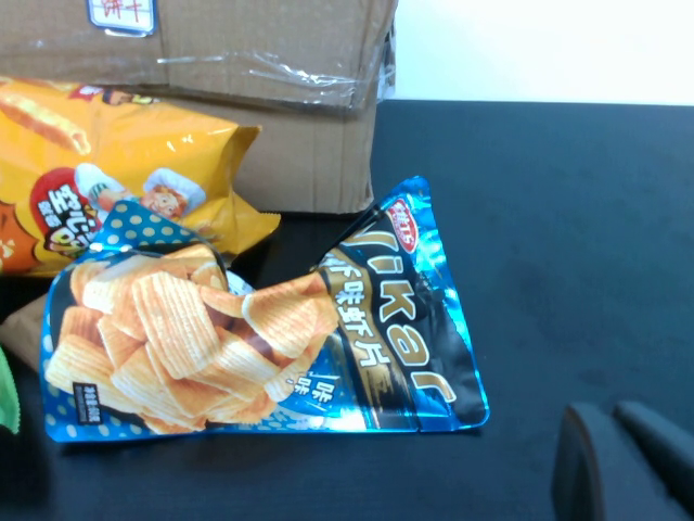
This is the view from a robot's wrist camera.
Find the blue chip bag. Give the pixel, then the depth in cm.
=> (259, 326), 29.1 cm
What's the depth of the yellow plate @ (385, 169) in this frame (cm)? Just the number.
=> Not in frame
